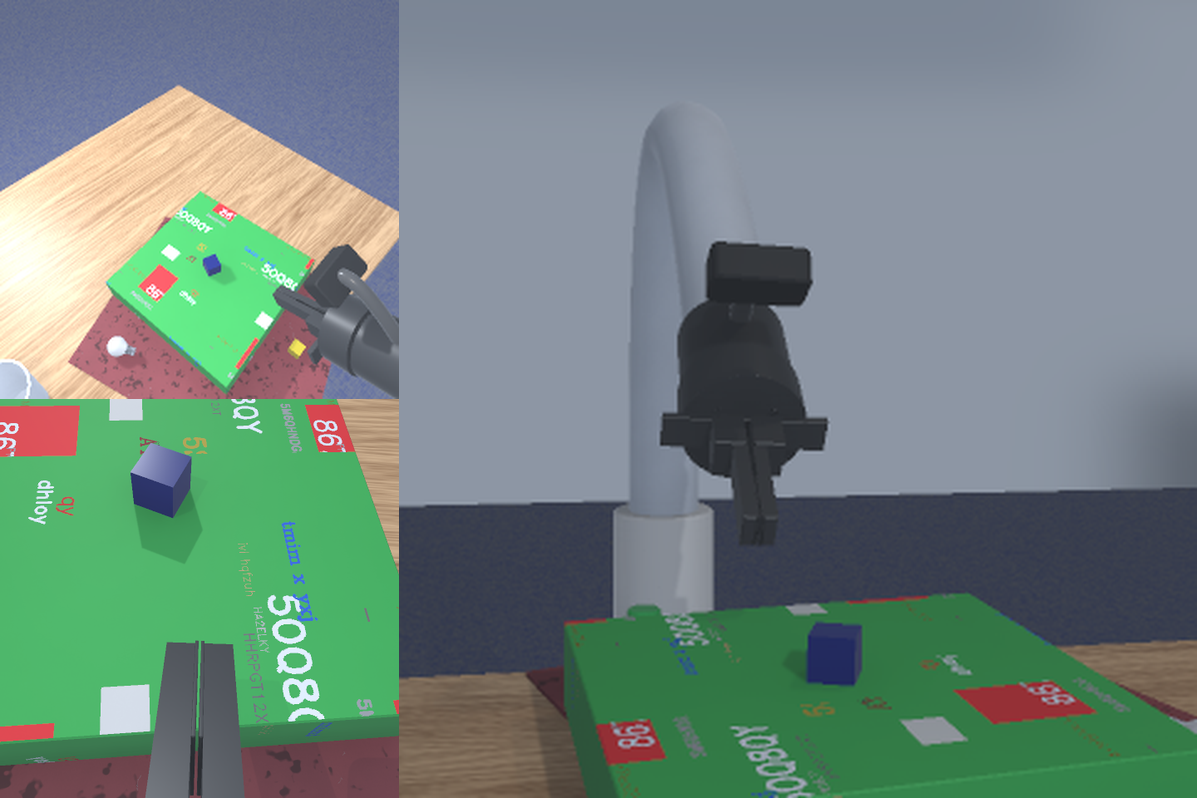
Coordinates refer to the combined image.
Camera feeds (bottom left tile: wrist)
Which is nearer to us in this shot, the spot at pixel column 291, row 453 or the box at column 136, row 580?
the box at column 136, row 580
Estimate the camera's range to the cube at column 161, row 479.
198 millimeters
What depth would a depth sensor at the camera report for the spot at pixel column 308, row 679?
178 millimeters
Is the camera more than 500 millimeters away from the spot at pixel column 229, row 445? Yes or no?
no
